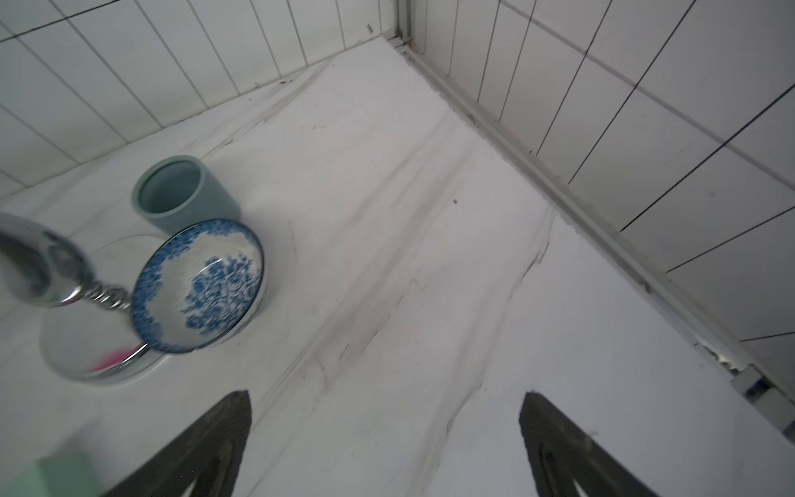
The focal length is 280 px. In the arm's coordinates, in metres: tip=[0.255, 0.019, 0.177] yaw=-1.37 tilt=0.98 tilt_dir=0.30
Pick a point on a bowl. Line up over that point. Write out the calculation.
Bowl: pixel (200, 285)
Going straight down, the gripper lands at: (419, 412)
Offset right in the image ~ -0.230 m
Offset up in the image ~ 0.110 m
Image right, in the arm's axes = (cos(yaw), sin(yaw)) = (cos(-1.37), sin(-1.37)) = (0.199, -0.980)
Image up, in the arm's axes = (-sin(yaw), cos(yaw)) = (0.980, 0.199)
Move = offset right * image right + offset up * image up = -0.230 * (0.199, -0.980) + 0.110 * (0.980, 0.199) = (0.062, 0.247) m
Target = tip + move = (0.255, 0.019) + (0.062, 0.247) = (0.317, 0.266) m
Length of the move = sqrt(0.062**2 + 0.247**2) = 0.255 m
Lined up before the move (within 0.02 m)? 0.255 >= 0.02, so no
